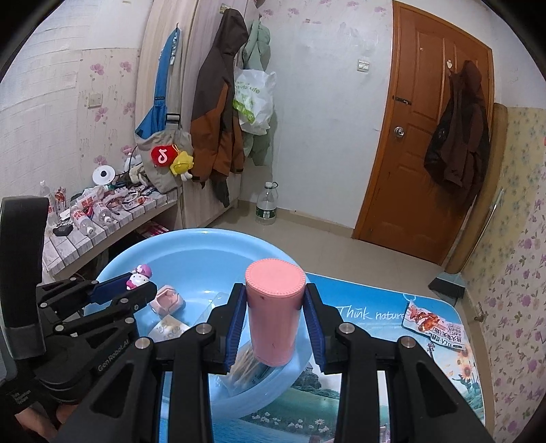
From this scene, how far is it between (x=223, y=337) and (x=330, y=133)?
4.978ft

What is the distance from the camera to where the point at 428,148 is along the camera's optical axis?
1.07m

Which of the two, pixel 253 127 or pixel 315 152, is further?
pixel 315 152

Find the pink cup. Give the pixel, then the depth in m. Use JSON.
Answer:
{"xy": [273, 313], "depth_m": 0.111}

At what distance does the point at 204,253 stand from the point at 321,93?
1.42 meters

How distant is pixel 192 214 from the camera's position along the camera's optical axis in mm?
1214

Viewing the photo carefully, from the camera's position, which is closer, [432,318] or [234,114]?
[432,318]

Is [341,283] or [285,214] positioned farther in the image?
[285,214]

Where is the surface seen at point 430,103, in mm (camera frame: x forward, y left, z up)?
(924, -1086, 900)

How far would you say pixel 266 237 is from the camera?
151.2 cm

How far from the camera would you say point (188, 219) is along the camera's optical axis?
1195mm

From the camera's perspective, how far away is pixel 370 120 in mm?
1174

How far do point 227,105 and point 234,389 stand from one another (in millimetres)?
1033

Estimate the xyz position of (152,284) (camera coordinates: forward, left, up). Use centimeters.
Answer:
(17.1, 11.6, -4.9)

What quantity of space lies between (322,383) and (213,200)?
1332 millimetres

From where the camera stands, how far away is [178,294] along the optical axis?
27.6cm

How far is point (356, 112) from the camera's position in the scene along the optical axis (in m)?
1.18

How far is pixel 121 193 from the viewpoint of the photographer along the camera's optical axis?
2.646ft
